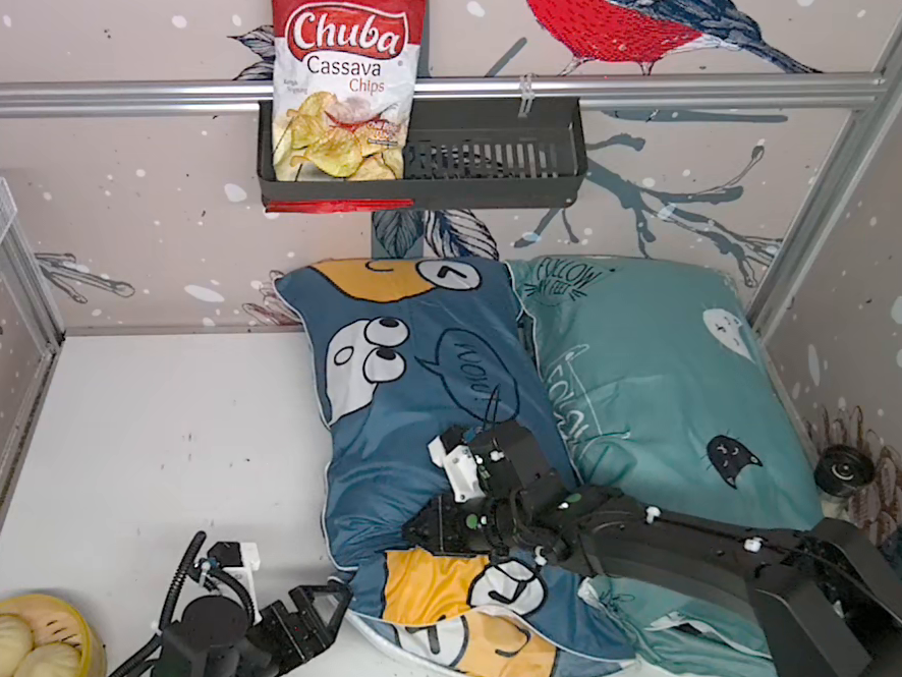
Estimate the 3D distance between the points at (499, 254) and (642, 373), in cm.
35.0
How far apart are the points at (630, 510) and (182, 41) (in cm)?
75.8
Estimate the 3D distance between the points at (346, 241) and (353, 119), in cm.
29.9
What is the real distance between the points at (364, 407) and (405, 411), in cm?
5.4
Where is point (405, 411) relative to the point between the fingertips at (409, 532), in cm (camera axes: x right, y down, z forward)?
-0.3, -14.6, 4.2
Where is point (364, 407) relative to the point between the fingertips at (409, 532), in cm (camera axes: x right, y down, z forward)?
-5.4, -15.1, 5.8
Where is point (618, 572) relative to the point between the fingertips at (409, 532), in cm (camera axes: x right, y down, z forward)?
16.5, -1.5, -25.9
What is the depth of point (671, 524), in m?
0.60
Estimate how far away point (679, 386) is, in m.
0.94
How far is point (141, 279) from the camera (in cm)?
120.7
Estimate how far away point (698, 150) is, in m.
1.04
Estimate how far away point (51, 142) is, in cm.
102.1
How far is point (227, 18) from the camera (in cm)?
90.8
